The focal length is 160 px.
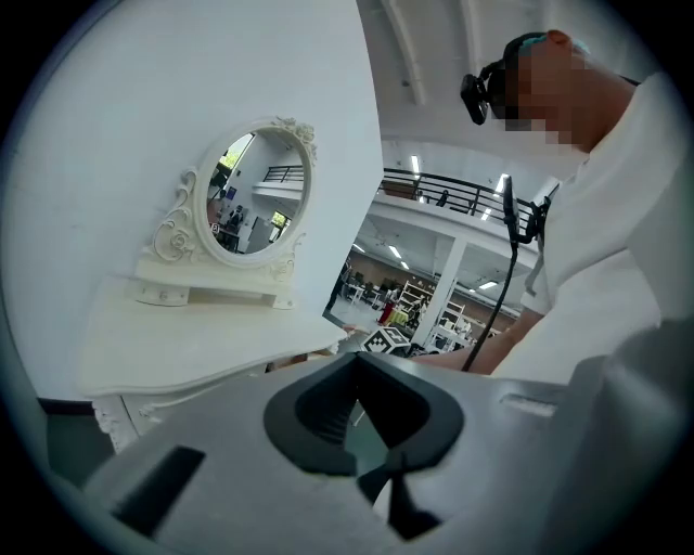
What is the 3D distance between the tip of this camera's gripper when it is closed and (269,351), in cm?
50.1

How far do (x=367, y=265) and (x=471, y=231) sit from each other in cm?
378.9

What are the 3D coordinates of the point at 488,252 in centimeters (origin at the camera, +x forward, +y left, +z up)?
(253.0, -260.8, 46.3)

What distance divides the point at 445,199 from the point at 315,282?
374.0 centimetres

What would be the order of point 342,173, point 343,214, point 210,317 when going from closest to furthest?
point 210,317 < point 342,173 < point 343,214

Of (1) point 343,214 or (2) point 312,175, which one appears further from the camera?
(1) point 343,214

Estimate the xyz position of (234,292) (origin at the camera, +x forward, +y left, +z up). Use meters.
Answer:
(0.653, 0.522, -0.071)

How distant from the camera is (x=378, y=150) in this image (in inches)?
49.11

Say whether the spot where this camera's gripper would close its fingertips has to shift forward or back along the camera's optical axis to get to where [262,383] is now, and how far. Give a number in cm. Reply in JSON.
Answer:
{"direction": "back", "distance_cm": 4.4}

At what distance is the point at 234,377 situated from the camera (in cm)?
35.1

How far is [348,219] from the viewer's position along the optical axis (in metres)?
1.297

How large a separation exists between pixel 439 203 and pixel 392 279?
9.922 feet

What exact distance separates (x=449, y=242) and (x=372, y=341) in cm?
360.0

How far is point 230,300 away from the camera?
62.9cm

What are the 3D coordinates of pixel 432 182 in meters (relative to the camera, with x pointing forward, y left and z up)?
(3.414, -1.993, 2.284)

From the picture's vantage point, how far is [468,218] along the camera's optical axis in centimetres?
263.0

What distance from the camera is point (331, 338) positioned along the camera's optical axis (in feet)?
2.595

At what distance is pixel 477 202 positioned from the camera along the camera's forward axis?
280.2 cm

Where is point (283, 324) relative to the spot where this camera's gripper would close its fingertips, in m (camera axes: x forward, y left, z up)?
(0.589, 0.309, -0.166)

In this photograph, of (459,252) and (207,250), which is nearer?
(207,250)

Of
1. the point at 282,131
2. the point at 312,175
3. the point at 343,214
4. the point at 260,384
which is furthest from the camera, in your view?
the point at 343,214

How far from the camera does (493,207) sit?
2.731 m

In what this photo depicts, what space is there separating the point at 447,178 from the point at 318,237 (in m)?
3.817

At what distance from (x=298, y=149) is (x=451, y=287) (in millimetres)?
3062

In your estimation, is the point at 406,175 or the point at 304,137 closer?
the point at 304,137

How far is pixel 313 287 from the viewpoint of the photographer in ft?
4.080

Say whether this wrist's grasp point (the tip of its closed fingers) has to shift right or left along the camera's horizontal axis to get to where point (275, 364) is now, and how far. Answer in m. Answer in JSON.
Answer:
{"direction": "left", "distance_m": 0.264}
